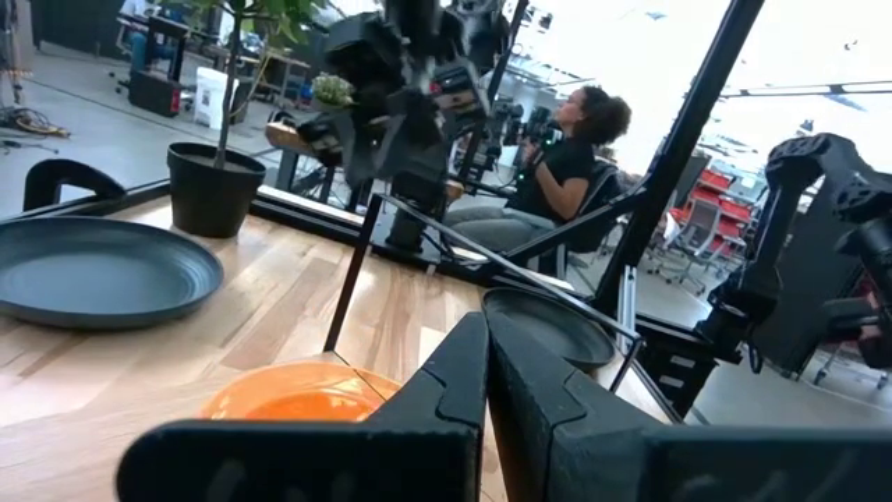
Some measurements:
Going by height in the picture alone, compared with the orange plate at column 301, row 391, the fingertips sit higher.
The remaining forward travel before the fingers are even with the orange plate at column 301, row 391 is 16.3 cm.
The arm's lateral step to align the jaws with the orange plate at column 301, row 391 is 11.3 cm left.
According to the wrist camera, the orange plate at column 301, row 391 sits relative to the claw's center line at 14.0 cm down.
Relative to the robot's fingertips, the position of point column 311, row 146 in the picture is higher.
